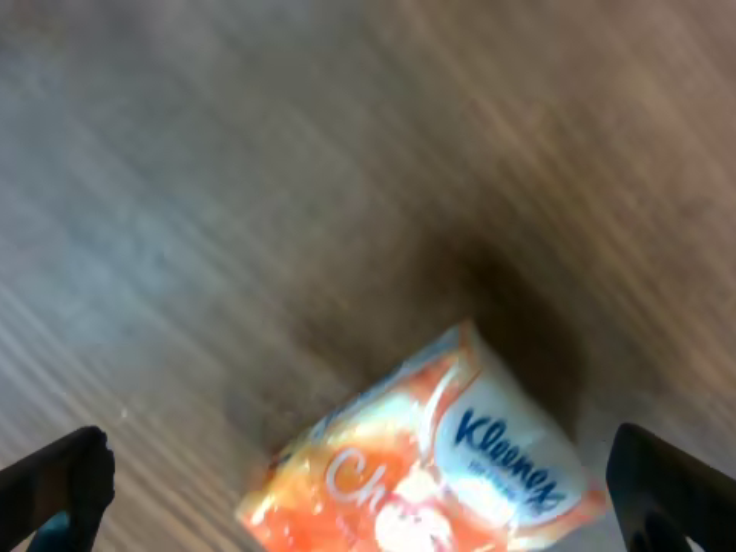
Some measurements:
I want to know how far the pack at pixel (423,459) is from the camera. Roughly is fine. Approximately 11 cm.
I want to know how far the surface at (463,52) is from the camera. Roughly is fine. Approximately 11 cm.
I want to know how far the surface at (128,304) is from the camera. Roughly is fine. Approximately 14 cm.
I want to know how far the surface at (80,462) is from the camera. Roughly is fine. Approximately 9 cm.
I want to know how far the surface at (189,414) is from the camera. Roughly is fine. Approximately 15 cm.
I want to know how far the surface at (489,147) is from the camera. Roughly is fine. Approximately 12 cm.
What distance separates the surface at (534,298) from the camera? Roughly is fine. 13 cm or so.
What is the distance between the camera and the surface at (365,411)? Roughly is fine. Its depth is about 12 cm.
